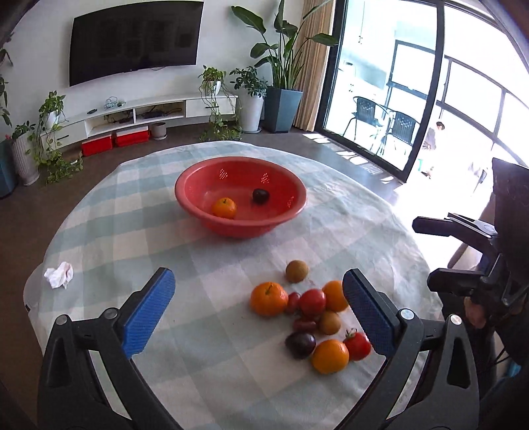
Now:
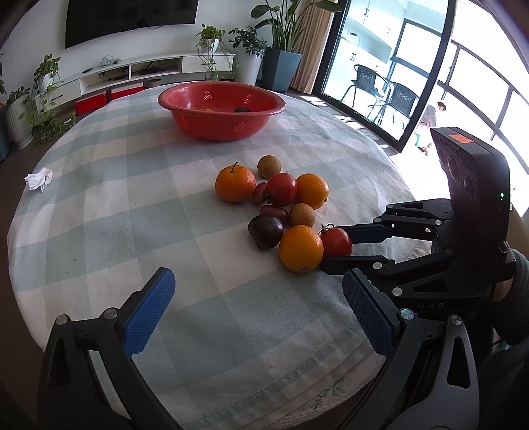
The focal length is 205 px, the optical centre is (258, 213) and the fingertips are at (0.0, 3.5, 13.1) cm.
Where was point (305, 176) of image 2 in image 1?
[331, 285]
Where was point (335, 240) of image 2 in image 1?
[357, 344]
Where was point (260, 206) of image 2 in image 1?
[293, 318]
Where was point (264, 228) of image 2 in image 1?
[299, 345]
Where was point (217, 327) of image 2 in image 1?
[266, 421]
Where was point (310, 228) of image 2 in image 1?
[338, 338]
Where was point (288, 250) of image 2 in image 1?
[320, 362]
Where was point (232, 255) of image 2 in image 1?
[272, 365]
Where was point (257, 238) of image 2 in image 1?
[293, 351]
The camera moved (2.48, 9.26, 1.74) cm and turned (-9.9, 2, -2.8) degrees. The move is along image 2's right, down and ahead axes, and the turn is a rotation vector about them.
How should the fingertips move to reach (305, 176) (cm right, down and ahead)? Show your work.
In image 1: (331, 285)
Lens distortion: too large to triangulate
Depth ~ 22.4 cm
Right of the camera ~ 5.3 cm
Down from the camera ~ -4.1 cm
From the fingertips = (right, down, depth) - fingertips = (5.3, -4.1, 22.4) - (0.0, 3.5, 13.1) = (5.3, -7.6, 9.3) cm
Between the fingers? no
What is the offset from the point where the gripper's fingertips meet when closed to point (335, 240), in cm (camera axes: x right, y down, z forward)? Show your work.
In image 1: (357, 344)
Lens distortion: too large to triangulate
Depth ~ 17.5 cm
Right of the camera ~ 7.0 cm
Down from the camera ~ 2.5 cm
From the fingertips = (right, down, depth) - fingertips = (7.0, 2.5, 17.5) - (0.0, 3.5, 13.1) = (7.0, -1.0, 4.4) cm
Between the fingers? no
